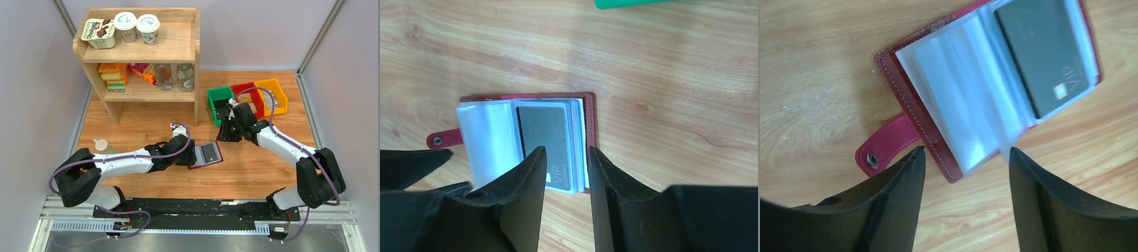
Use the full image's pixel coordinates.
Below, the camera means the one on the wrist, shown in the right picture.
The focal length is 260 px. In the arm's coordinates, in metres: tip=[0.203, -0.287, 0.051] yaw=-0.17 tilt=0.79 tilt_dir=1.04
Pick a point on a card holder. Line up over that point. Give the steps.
Card holder: pixel (950, 95)
Going straight down, the gripper lands at: (952, 141)
Offset right in the picture ≈ -0.001 m
Offset up in the picture ≈ 0.031 m
Picture right, in the arm's axes = (cos(yaw), sin(yaw)) = (cos(-0.17), sin(-0.17)) = (0.986, -0.169)
Picture up, in the arm's axes = (-sin(yaw), cos(yaw)) = (0.169, 0.986)
Move = offset right × picture right + offset up × picture up = -0.001 × (0.986, -0.169) + 0.031 × (0.169, 0.986) = (0.004, 0.031) m
New position = tip + move = (0.203, -0.287) + (0.004, 0.031) = (0.207, -0.256) m
Length of the move = √(0.004² + 0.031²) = 0.031 m
Lined up already (within 0.02 m)? 0.031 ≥ 0.02, so no
